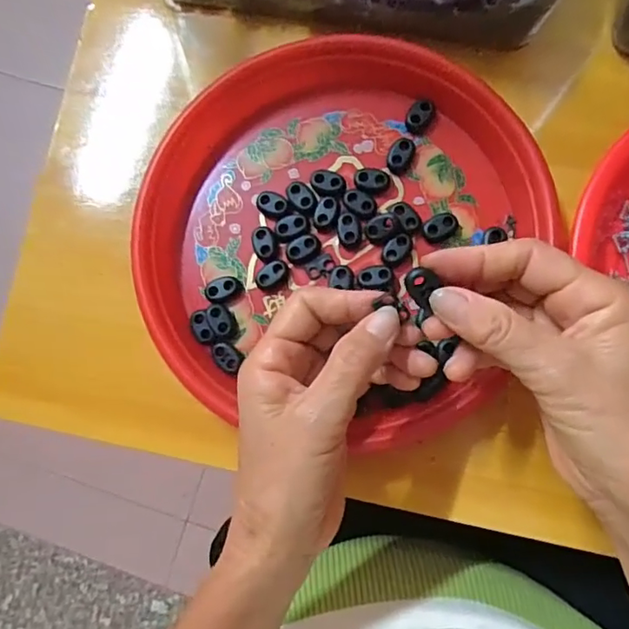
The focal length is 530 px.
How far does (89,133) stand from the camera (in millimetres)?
378

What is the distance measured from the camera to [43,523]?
33.09 inches

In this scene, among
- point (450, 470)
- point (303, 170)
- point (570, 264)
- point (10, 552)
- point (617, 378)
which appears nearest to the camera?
point (617, 378)

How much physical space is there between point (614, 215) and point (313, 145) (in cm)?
18.5

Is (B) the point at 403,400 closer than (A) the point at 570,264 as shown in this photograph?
No

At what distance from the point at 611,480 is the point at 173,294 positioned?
24.6 cm

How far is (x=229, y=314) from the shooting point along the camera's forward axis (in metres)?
0.330

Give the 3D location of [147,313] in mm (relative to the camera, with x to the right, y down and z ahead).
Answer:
(-98, -1, 312)

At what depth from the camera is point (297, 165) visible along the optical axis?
343 millimetres

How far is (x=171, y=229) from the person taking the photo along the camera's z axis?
33.0cm

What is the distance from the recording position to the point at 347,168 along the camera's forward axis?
0.339 m

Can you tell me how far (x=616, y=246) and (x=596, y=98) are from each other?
104mm

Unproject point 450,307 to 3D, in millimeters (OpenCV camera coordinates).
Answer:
(59, -3, 233)

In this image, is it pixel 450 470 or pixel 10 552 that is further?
pixel 10 552

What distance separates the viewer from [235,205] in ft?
1.117

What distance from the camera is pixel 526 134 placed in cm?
30.4

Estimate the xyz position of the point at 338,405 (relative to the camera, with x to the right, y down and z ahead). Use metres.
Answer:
(0.010, 0.038, 0.224)

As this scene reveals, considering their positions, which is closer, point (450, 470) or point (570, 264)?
point (570, 264)

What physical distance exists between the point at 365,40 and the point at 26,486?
2.713 ft

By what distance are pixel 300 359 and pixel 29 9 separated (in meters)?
1.205

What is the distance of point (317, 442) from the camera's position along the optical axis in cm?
22.1

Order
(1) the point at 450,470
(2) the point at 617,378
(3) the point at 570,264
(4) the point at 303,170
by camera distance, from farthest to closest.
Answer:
(4) the point at 303,170, (1) the point at 450,470, (3) the point at 570,264, (2) the point at 617,378

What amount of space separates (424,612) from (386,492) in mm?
66
